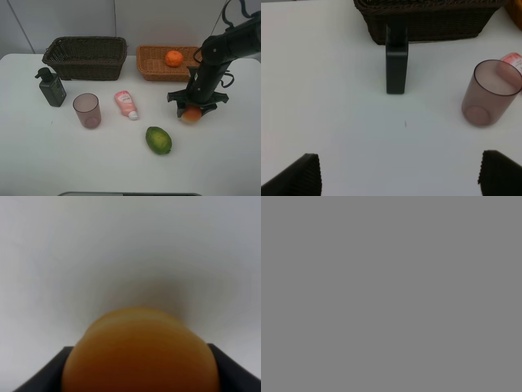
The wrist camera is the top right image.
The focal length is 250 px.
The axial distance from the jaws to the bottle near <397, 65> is 10.6 inches.
